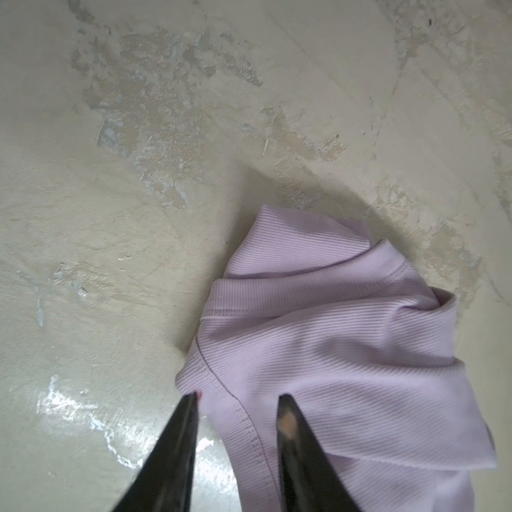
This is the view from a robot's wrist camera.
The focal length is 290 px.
(1) How far forward of the tool tip is the pale lilac-pink cloth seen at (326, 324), along the tool axis?
Solution: Around 71 mm.
(2) Tell me the sideways distance I'd have to cover to line up with the pale lilac-pink cloth.
Solution: Right 53 mm.
